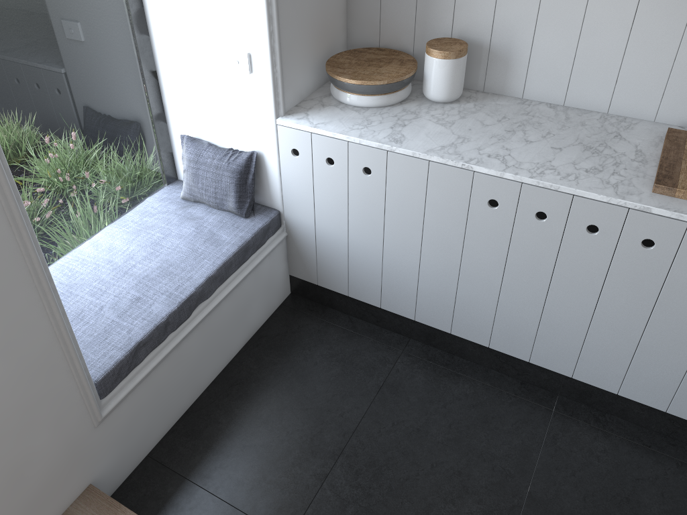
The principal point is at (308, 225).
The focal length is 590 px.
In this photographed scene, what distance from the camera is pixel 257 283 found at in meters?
2.47

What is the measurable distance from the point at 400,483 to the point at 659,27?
5.66 ft

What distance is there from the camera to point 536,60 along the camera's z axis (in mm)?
2188

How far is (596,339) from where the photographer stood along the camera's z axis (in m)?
2.01

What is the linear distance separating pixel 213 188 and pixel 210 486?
44.3 inches

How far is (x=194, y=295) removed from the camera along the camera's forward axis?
2112mm

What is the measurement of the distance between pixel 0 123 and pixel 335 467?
1.60 meters

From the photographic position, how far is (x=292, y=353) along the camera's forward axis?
2.46 metres

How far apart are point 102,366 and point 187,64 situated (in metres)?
1.19

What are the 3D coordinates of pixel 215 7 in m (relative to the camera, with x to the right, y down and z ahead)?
(-0.34, -0.78, 2.11)

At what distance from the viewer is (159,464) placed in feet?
6.81

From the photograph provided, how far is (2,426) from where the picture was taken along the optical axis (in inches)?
59.5

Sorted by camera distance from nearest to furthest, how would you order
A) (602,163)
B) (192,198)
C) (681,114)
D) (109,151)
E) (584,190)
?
(584,190) → (602,163) → (681,114) → (109,151) → (192,198)

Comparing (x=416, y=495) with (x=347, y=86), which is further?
(x=347, y=86)

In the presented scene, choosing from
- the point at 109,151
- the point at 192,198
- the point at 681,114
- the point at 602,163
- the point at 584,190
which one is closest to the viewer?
the point at 584,190

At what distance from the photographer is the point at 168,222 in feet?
7.99

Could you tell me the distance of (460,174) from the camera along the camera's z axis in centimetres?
195

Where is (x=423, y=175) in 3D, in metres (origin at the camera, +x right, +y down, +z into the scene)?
(0.39, -0.17, 2.02)

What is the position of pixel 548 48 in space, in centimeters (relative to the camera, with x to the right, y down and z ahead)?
(86, -64, 214)

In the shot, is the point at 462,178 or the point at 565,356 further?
the point at 565,356

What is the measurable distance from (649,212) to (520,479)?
0.96 meters

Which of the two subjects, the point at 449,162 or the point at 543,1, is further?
the point at 543,1

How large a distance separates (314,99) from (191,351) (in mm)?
1080
